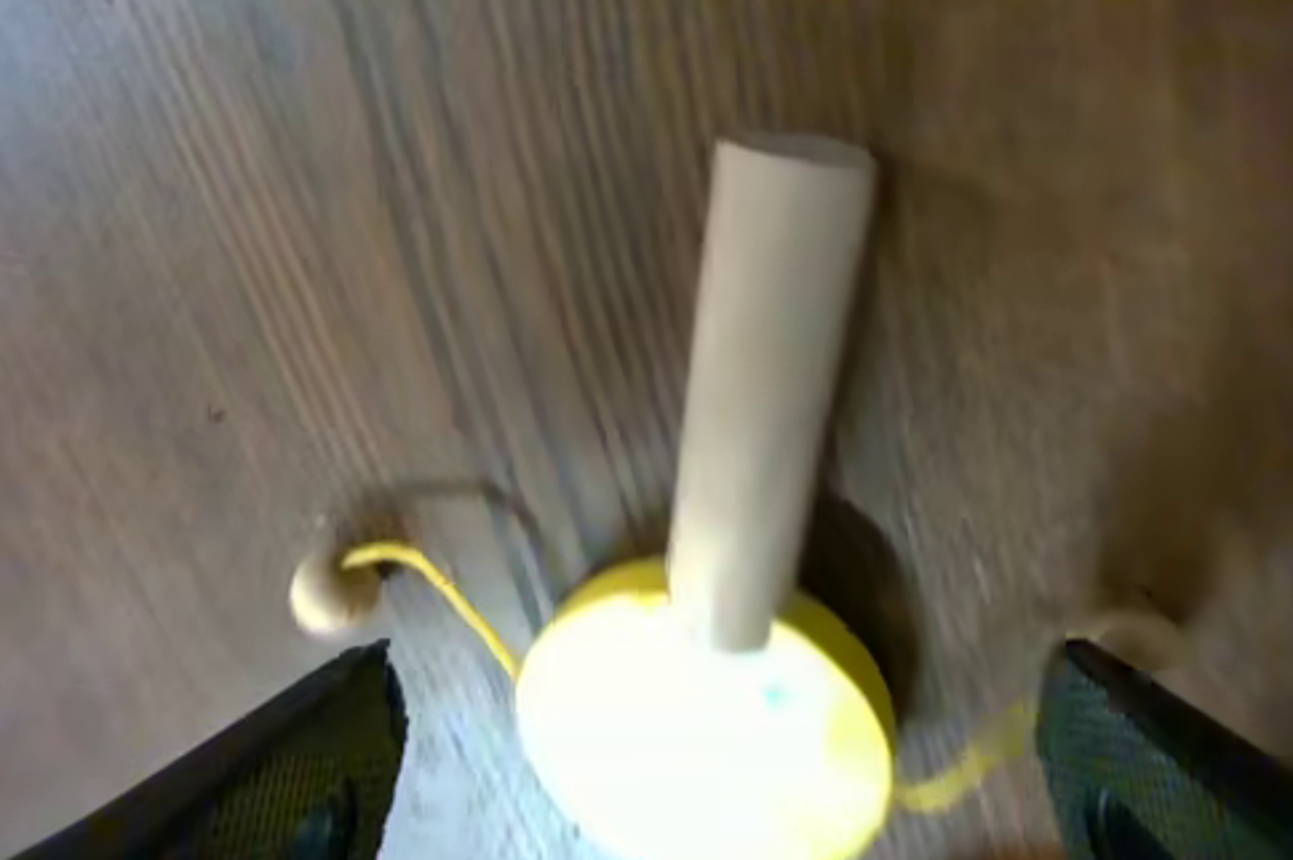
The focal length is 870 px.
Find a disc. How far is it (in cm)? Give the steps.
Pixel: (709, 754)
Endpoints: (516, 710), (890, 710)
Size in the image = 890 − 516 = 374 px
Real size ≈ 5.1 cm
Depth = focal length × real size ÷ size in the image = 870 × 5.1 ÷ 374 = 11.9 cm
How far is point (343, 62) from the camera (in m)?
0.106
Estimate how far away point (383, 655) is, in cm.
9.2
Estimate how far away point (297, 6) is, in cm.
10.5
